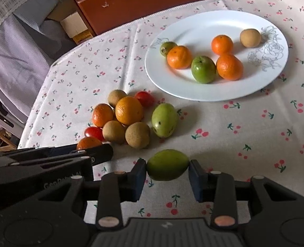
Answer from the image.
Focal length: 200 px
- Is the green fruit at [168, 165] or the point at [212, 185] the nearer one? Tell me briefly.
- The point at [212, 185] is closer.
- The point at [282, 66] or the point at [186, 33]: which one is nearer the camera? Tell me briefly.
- The point at [282, 66] is closer.
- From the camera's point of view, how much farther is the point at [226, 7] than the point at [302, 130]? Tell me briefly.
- Roughly 164 millimeters farther from the camera.
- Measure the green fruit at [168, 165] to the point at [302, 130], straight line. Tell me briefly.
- Around 135 millimeters.
